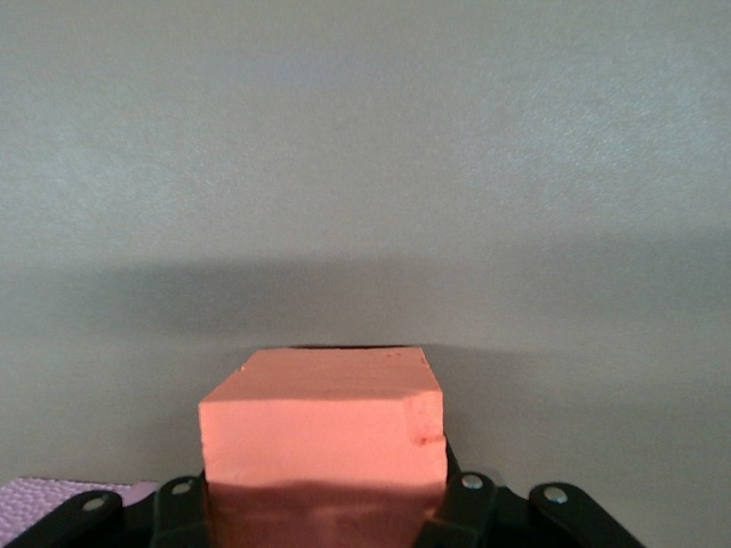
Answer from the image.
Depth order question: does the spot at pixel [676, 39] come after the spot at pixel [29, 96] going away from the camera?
No.
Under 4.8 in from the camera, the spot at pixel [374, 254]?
No.
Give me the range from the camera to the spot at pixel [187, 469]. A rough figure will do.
Approx. 8 in.
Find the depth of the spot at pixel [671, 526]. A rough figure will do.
Approx. 7 in.
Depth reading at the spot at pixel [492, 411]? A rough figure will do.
Approx. 7 in.
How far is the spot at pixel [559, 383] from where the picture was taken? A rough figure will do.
Approx. 7 in.
